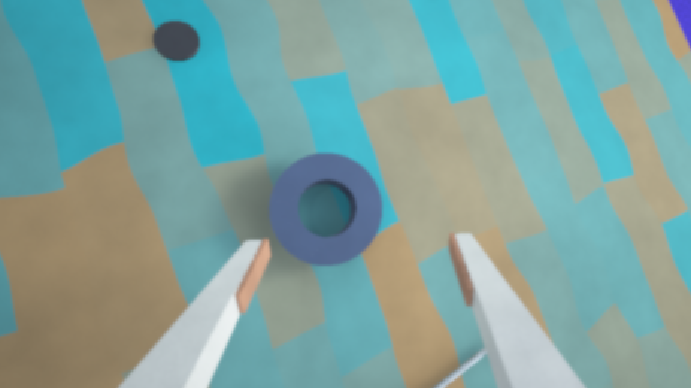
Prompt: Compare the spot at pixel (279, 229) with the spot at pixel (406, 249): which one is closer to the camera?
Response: spot at pixel (279, 229)

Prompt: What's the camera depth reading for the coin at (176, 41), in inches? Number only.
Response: 8.5

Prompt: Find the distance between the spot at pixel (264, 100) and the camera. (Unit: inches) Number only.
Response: 8.8

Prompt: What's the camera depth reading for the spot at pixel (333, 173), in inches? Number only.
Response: 8.1

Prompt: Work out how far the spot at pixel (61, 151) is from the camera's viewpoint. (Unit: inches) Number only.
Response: 8.0

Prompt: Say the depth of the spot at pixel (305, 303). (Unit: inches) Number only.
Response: 8.4

